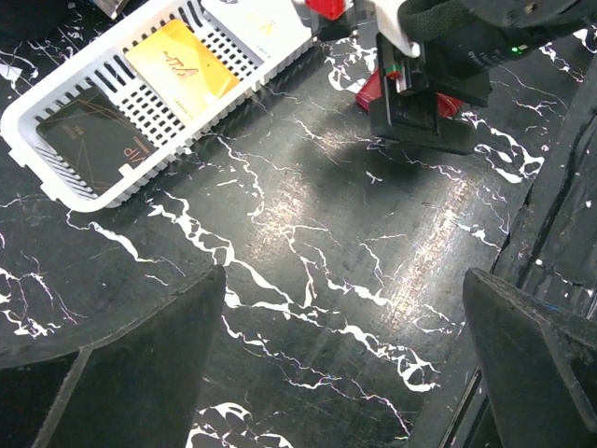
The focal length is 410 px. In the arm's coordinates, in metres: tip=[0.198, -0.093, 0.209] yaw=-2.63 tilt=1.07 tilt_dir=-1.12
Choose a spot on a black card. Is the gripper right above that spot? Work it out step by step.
Black card: at (90, 140)
Going straight down, the gripper lands at: (318, 292)
Error right in the picture ≈ -0.185 m
Error up in the picture ≈ 0.118 m
Picture right, in the arm's axes = (cos(yaw), sin(yaw)) = (cos(-2.63), sin(-2.63)) = (-0.872, -0.490)
Picture up, in the arm's axes = (-sin(yaw), cos(yaw)) = (0.490, -0.872)
Move = error right × picture right + error up × picture up = -0.185 × (-0.872, -0.490) + 0.118 × (0.490, -0.872) = (0.219, -0.012) m
Goal = tip + move = (0.198, -0.093) + (0.219, -0.012) = (0.417, -0.105) m
Distance to move = √(0.219² + (-0.012)²) = 0.219 m
Lined up (within 0.02 m)? 0.219 ≥ 0.02, so no
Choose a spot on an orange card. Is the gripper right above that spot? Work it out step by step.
Orange card: at (181, 61)
Going straight down, the gripper lands at: (318, 292)
Error right in the picture ≈ -0.119 m
Error up in the picture ≈ 0.189 m
Picture right, in the arm's axes = (cos(yaw), sin(yaw)) = (cos(-2.63), sin(-2.63)) = (-0.872, -0.490)
Picture up, in the arm's axes = (-sin(yaw), cos(yaw)) = (0.490, -0.872)
Move = error right × picture right + error up × picture up = -0.119 × (-0.872, -0.490) + 0.189 × (0.490, -0.872) = (0.196, -0.106) m
Goal = tip + move = (0.198, -0.093) + (0.196, -0.106) = (0.394, -0.199) m
Distance to move = √(0.196² + (-0.106)²) = 0.223 m
Lined up (within 0.02 m)? 0.223 ≥ 0.02, so no
